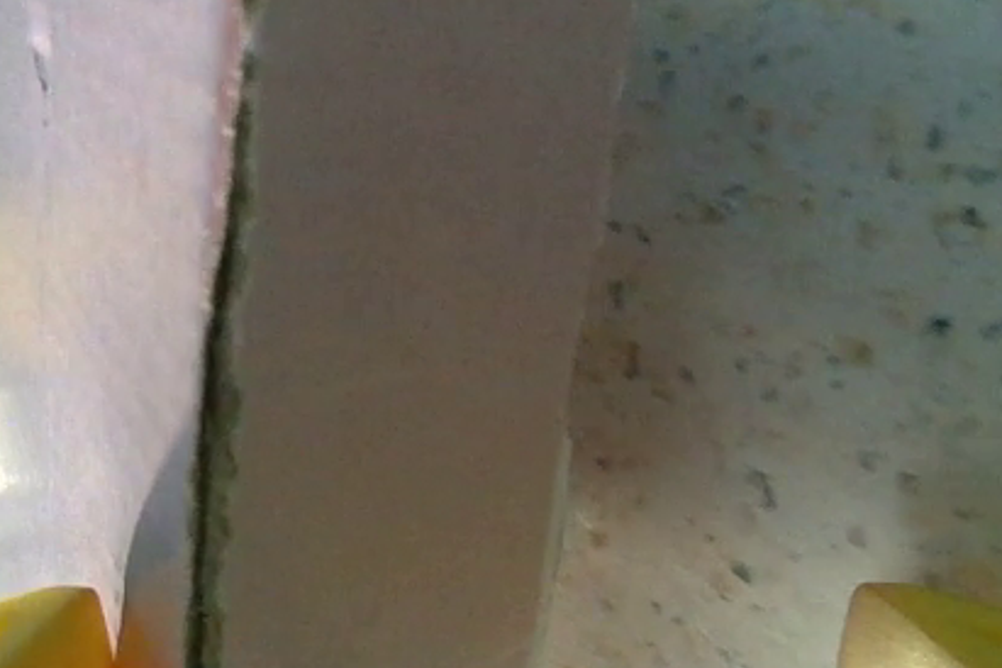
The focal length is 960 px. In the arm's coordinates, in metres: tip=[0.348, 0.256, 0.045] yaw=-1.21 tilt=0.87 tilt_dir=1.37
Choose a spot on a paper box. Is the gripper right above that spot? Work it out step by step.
Paper box: pixel (274, 81)
Spot straight below the gripper: (473, 634)
Error right in the image ≈ 0.011 m (as if seen from straight overhead; perspective puts the point's pixel left of the landing spot)
Error up in the image ≈ 0.049 m
Image right, in the arm's axes = (cos(yaw), sin(yaw)) = (cos(-1.21), sin(-1.21)) = (0.353, -0.936)
Image up, in the arm's axes = (-sin(yaw), cos(yaw)) = (0.936, 0.353)
Move = error right × image right + error up × image up = 0.011 × (0.353, -0.936) + 0.049 × (0.936, 0.353) = (0.050, 0.007) m
Goal = tip + move = (0.348, 0.256) + (0.050, 0.007) = (0.398, 0.263) m
Length of the move = √(0.050² + 0.007²) = 0.050 m
Lined up (within 0.02 m)? 0.050 ≥ 0.02, so no
